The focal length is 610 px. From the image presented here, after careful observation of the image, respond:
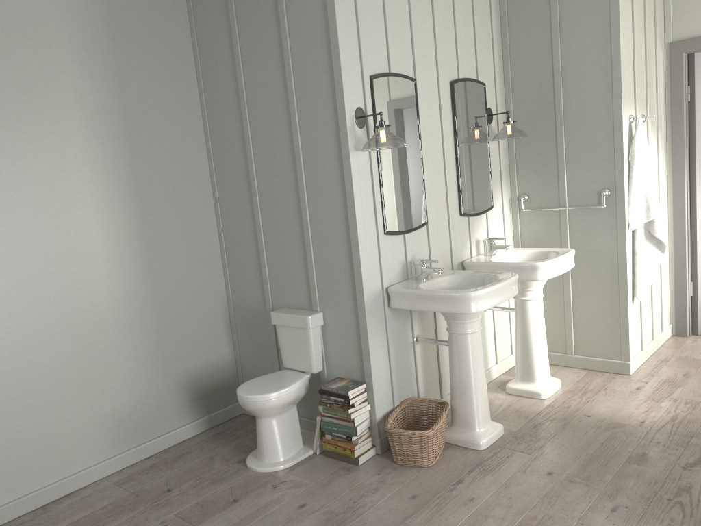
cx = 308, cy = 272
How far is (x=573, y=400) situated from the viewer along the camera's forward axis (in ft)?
12.3

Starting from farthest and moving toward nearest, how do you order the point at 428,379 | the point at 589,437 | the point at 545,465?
the point at 428,379
the point at 589,437
the point at 545,465

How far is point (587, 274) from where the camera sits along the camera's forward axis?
13.5ft

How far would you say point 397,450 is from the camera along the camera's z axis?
3.15 meters

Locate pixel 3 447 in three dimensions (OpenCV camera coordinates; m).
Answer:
(-1.53, 0.88, 3.03)

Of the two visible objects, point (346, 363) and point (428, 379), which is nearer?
point (346, 363)

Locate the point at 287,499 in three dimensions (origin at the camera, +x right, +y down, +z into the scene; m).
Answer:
(-0.10, 1.11, 2.96)

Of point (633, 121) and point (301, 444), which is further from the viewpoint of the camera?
point (633, 121)

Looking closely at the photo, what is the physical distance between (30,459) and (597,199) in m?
3.73

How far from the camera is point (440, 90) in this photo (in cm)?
364

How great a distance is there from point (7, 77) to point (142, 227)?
103cm

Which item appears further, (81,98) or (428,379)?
(428,379)

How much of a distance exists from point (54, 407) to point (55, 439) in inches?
6.7

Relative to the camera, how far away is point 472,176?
12.9 ft

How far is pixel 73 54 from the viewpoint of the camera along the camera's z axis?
3.23 metres

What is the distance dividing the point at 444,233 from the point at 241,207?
4.16 feet

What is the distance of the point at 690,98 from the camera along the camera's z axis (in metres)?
4.42

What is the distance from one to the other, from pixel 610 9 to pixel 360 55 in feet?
5.79

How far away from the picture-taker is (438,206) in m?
3.68

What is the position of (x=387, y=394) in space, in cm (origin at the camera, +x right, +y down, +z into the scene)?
(44, 68, 337)

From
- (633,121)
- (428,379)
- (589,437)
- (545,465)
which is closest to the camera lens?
(545,465)

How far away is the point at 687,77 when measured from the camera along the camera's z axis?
4405mm

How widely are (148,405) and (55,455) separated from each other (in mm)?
583
